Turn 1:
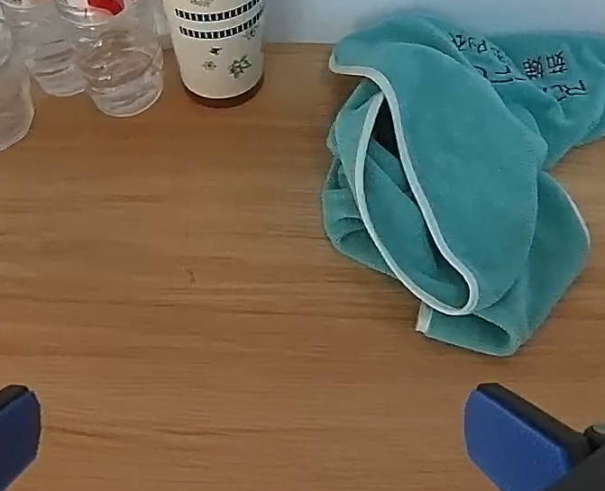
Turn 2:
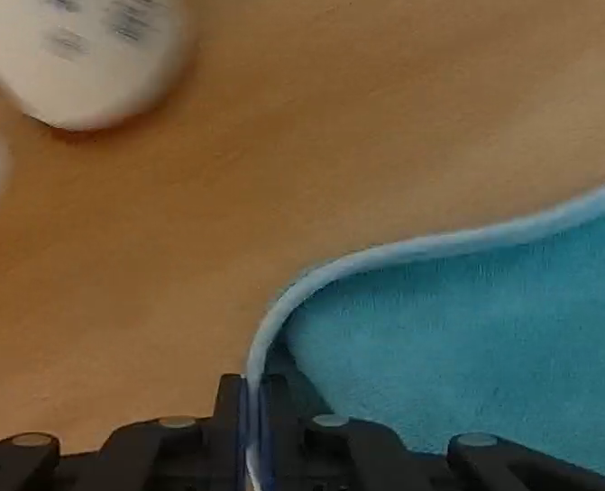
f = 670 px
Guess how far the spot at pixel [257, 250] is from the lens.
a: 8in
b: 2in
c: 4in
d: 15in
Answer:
a
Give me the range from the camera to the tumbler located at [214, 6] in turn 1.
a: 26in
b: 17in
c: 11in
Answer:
b
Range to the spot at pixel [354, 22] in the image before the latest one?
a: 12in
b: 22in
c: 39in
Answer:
b
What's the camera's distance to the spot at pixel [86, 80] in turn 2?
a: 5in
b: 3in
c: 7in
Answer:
c
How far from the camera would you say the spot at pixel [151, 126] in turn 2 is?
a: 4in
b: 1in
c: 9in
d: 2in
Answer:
c
